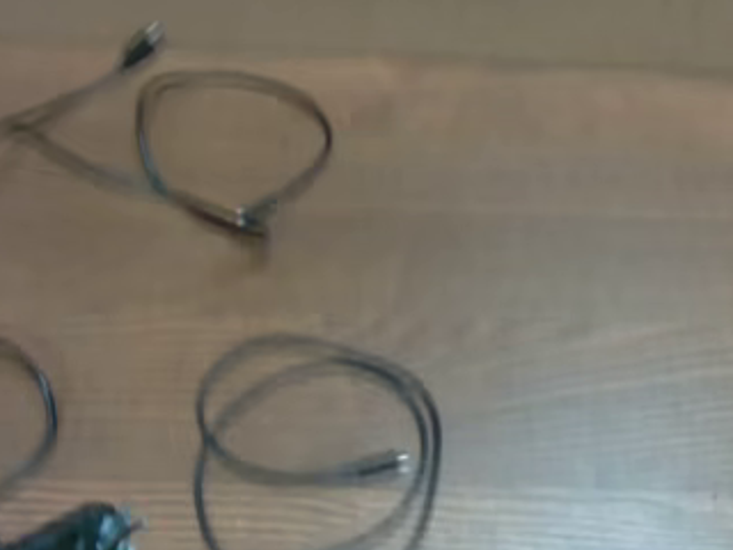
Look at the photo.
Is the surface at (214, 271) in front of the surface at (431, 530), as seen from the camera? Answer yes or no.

no

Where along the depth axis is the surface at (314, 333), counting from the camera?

52.4 cm

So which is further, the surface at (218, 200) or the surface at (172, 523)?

the surface at (218, 200)

